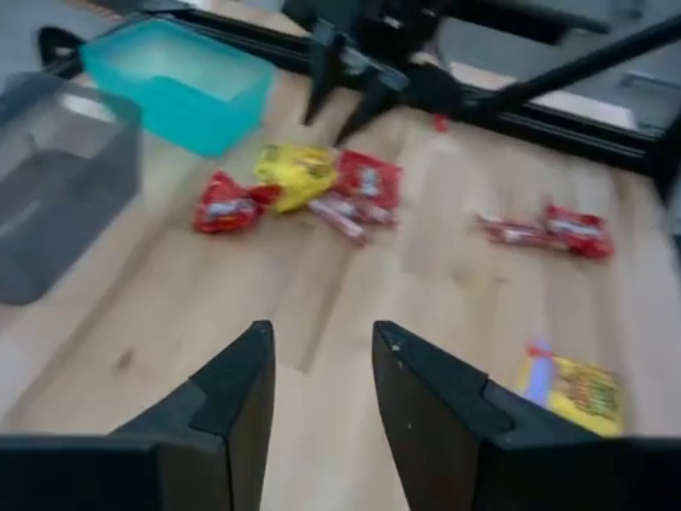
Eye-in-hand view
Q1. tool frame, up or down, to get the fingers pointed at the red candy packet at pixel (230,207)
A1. For pointing at the red candy packet at pixel (230,207), the required vertical shift in the gripper frame is down.

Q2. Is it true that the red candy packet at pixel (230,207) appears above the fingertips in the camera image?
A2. Yes.

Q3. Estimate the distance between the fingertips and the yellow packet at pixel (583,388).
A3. The fingertips are 0.32m from the yellow packet at pixel (583,388).

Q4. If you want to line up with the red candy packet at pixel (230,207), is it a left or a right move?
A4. Hmm, left.

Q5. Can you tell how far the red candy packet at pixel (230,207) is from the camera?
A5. Estimated at 0.42m.

